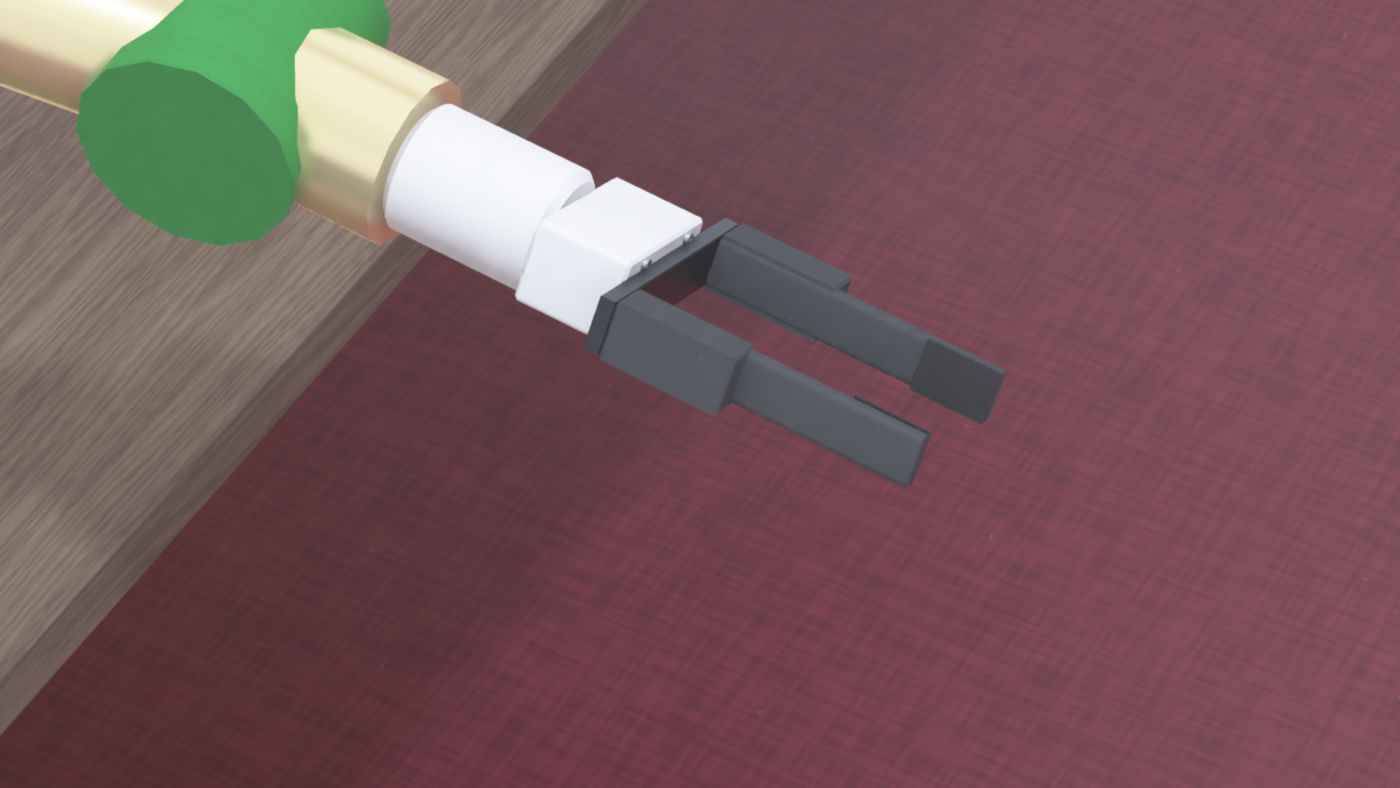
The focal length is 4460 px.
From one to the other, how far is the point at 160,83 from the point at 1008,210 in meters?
1.459

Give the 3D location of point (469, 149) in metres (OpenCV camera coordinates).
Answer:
(-0.075, -0.079, 1.446)

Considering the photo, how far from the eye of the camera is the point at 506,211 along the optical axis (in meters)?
1.437

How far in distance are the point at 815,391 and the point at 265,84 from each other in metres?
0.209

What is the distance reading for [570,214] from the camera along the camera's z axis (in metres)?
1.435

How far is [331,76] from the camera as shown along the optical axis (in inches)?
57.15

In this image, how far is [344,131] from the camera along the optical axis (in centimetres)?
144.6

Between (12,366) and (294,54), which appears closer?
(294,54)

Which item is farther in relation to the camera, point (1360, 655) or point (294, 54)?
point (1360, 655)

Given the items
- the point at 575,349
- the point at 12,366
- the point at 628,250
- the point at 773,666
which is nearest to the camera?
the point at 628,250

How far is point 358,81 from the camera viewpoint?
57.13 inches

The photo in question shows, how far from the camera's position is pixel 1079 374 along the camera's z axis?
2745 mm

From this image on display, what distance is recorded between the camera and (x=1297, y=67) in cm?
294.8

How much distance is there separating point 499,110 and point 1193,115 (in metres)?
1.096

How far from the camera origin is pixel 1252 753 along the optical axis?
2.527 metres

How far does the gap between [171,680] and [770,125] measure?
0.594m

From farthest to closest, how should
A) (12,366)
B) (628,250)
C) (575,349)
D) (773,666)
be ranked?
(575,349), (773,666), (12,366), (628,250)

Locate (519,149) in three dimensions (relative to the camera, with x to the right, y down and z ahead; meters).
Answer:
(-0.059, -0.079, 1.449)

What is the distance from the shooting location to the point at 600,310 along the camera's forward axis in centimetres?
140.1

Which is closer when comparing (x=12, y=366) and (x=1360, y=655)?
(x=12, y=366)

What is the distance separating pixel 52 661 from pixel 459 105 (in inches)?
13.45

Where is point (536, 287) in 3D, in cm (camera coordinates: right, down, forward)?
(-5.2, -3.4, 143.0)

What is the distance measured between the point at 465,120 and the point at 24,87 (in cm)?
14.6
